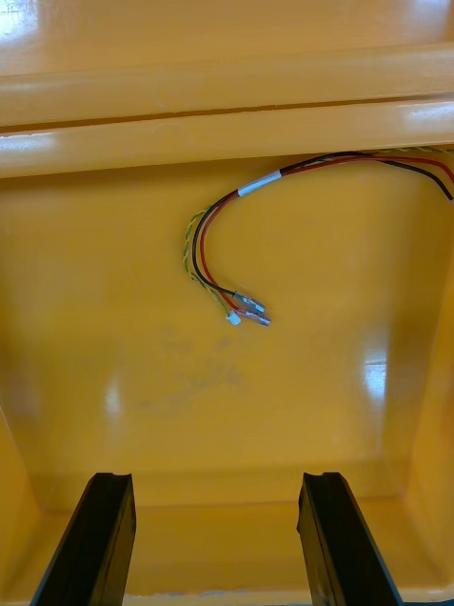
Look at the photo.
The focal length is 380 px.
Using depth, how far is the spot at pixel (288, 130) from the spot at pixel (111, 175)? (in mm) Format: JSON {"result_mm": 106}
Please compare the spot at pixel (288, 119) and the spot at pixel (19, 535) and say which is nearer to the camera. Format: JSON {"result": "spot at pixel (288, 119)"}
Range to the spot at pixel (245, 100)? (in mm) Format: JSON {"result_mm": 129}
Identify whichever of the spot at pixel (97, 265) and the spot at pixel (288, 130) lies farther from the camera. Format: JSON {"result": "spot at pixel (97, 265)"}
